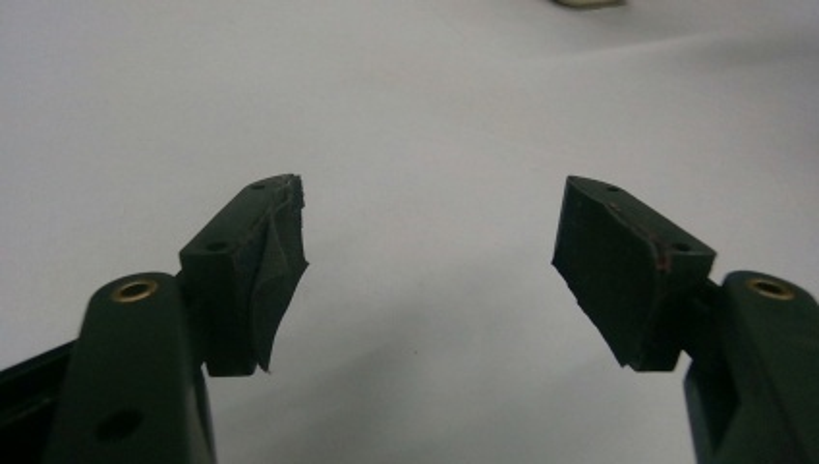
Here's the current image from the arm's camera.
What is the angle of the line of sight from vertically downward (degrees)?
39 deg
